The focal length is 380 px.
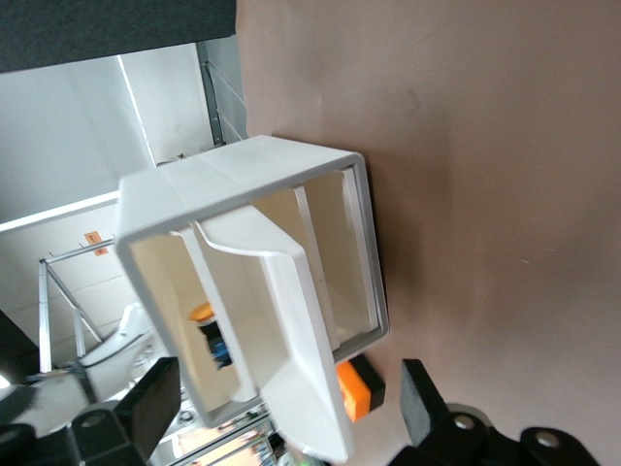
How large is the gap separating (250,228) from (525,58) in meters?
0.251

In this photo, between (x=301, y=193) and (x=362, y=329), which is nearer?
(x=301, y=193)

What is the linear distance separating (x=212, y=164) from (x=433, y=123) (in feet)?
1.154

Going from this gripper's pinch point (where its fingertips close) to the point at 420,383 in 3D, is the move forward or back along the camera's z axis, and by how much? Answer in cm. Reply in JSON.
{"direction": "back", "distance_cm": 3.7}

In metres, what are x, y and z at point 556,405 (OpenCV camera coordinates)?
(0.209, 0.145, 0.321)

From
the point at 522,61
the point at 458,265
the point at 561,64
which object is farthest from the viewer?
the point at 458,265

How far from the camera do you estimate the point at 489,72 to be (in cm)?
27.4

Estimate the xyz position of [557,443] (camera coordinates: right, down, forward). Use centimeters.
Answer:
(6.1, 5.1, 9.3)

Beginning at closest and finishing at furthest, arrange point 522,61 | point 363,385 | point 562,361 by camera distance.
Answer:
1. point 522,61
2. point 562,361
3. point 363,385

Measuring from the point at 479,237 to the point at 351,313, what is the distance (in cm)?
29.2

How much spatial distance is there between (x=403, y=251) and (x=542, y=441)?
14.62 inches

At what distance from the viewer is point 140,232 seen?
0.370 metres

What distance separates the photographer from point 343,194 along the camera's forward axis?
0.492 m

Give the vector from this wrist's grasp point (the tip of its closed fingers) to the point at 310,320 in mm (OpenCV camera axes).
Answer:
(8, 10, 163)

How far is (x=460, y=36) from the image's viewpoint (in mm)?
286

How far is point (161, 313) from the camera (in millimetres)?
420

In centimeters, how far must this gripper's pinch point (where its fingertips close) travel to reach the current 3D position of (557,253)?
22.3

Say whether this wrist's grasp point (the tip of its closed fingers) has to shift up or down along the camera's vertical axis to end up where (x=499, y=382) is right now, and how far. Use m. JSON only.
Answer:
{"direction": "down", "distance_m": 0.086}

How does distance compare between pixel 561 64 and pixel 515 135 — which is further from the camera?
pixel 515 135

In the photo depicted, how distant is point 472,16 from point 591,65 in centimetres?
9.5

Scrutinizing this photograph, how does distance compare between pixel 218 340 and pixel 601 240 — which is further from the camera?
pixel 218 340

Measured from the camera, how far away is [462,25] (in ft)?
0.921

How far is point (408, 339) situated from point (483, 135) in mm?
316

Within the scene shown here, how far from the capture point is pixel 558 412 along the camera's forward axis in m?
0.321

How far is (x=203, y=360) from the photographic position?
1.606 feet

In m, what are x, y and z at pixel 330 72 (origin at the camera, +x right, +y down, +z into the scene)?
(0.021, -0.208, 0.473)

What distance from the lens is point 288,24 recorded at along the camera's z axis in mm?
530
